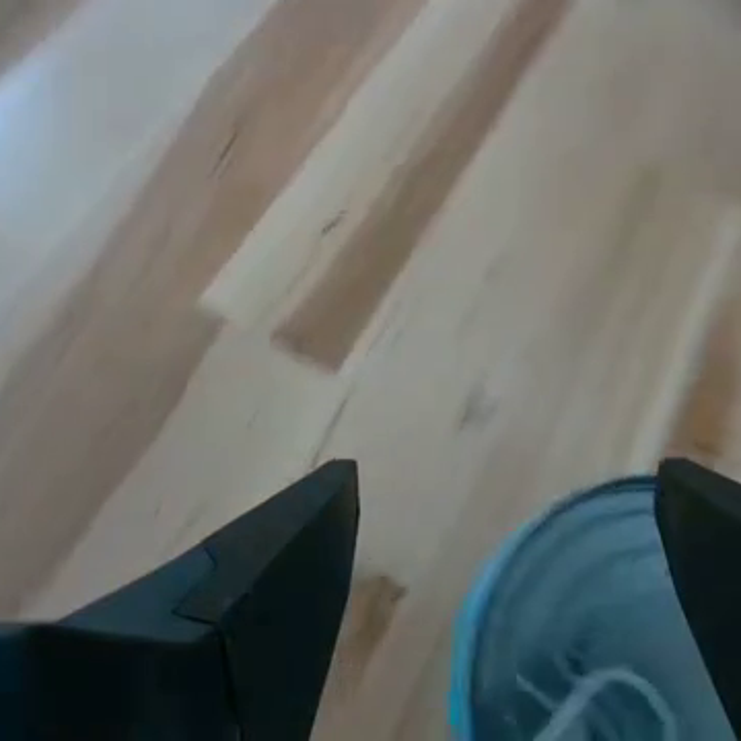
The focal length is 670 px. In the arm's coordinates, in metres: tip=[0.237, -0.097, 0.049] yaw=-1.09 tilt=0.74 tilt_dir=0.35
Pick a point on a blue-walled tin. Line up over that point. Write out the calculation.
Blue-walled tin: at (513, 620)
Going straight down, the gripper lands at: (466, 547)
Offset right in the picture: about 0.011 m
Offset up in the picture: about -0.017 m
Picture right, in the arm's axes = (cos(yaw), sin(yaw)) = (cos(-1.09), sin(-1.09)) = (0.462, -0.887)
Picture up, in the arm's axes = (-sin(yaw), cos(yaw)) = (0.887, 0.462)
Move = offset right * picture right + offset up * picture up = 0.011 * (0.462, -0.887) + (-0.017) * (0.887, 0.462) = (-0.010, -0.018) m
Target = tip + move = (0.237, -0.097) + (-0.010, -0.018) = (0.227, -0.115) m
Distance to move = sqrt((-0.010)^2 + (-0.018)^2) = 0.021 m
Lined up before the move (within 0.02 m)? 0.021 >= 0.02, so no
